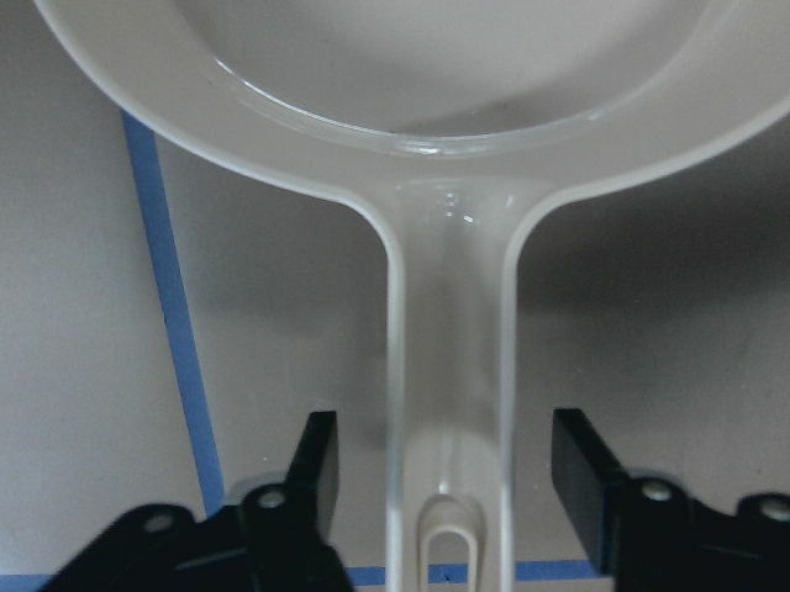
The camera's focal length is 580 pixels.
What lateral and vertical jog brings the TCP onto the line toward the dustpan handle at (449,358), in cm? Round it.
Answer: Right: 0 centimeters, then up: 2 centimeters.
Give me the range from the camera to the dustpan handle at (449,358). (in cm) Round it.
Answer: Approximately 16 centimeters.
